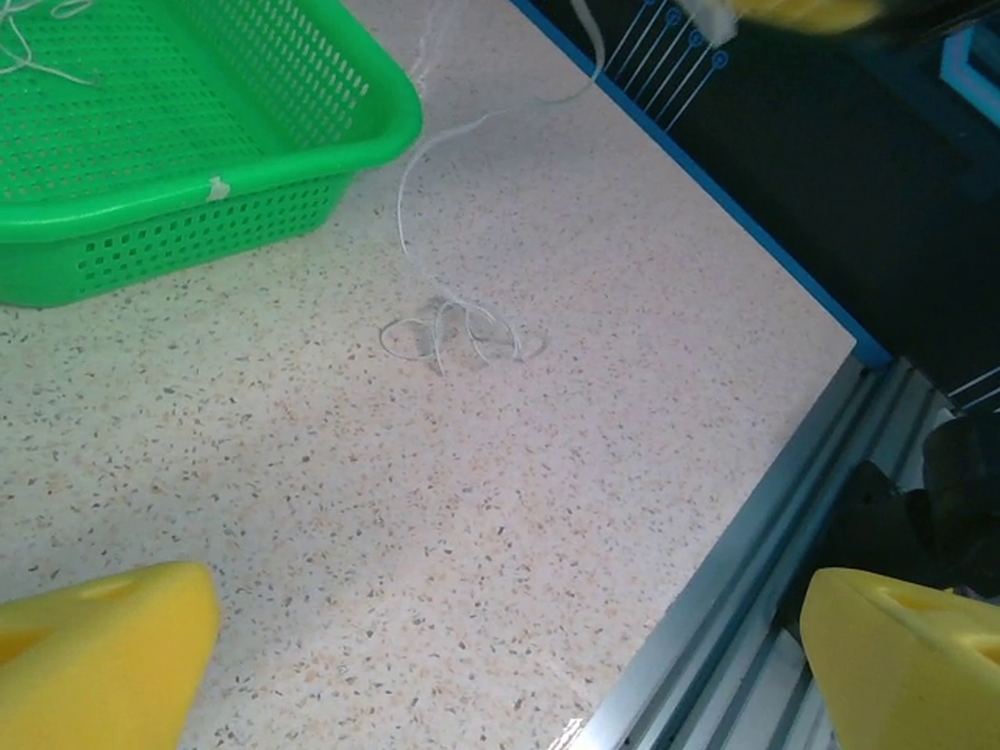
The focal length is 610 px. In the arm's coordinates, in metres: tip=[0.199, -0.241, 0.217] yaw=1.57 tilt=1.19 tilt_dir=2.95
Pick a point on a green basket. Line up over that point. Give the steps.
Green basket: pixel (227, 121)
Going straight down, the gripper lands at: (289, 748)
Error right in the picture ≈ -0.125 m
Error up in the picture ≈ 0.354 m
Picture right, in the arm's axes = (cos(yaw), sin(yaw)) = (cos(1.57), sin(1.57)) = (0.001, 1.000)
Picture up, in the arm's axes = (-sin(yaw), cos(yaw)) = (-1.000, 0.001)
Move = error right × picture right + error up × picture up = -0.125 × (0.001, 1.000) + 0.354 × (-1.000, 0.001) = (-0.354, -0.125) m
Goal = tip + move = (0.199, -0.241) + (-0.354, -0.125) = (-0.155, -0.366) m
Distance to move = √((-0.354)² + (-0.125)²) = 0.375 m
Lined up to begin with (within 0.02 m)? 0.375 ≥ 0.02, so no
